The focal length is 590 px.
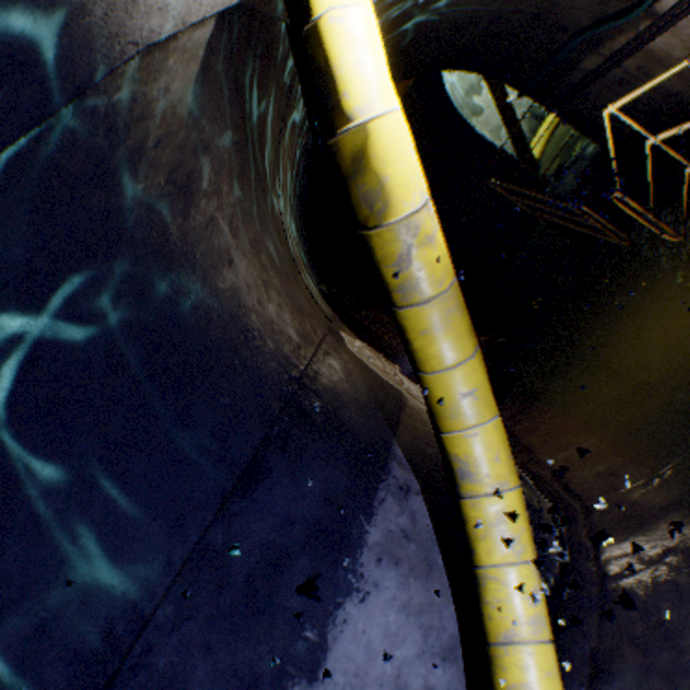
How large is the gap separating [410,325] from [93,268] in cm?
183

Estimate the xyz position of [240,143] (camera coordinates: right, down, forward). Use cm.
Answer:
(-80, -143, 450)

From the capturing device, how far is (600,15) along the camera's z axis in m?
7.88

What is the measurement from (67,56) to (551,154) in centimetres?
1826

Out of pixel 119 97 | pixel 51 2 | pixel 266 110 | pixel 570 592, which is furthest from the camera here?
pixel 266 110

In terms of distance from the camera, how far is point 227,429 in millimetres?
3733

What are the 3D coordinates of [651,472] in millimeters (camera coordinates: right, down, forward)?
(2626, 1156, 5473)

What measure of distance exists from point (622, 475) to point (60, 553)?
4.88 meters

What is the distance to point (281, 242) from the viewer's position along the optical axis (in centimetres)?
556

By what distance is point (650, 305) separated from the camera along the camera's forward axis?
815 cm

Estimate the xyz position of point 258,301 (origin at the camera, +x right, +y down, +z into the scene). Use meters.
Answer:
(-0.66, -0.30, 4.42)

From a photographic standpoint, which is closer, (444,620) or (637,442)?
(444,620)

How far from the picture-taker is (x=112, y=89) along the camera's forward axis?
9.42 feet

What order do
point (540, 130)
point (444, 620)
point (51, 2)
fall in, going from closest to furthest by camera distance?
point (51, 2), point (444, 620), point (540, 130)

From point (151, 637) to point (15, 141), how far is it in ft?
8.21

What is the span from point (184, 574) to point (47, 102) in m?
2.47

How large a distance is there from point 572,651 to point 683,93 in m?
7.06

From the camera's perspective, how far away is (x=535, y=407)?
327 inches

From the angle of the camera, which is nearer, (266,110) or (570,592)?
(570,592)

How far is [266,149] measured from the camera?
17.4 ft

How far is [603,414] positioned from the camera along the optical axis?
272 inches

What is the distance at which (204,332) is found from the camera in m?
3.80

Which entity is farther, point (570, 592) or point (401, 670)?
point (570, 592)
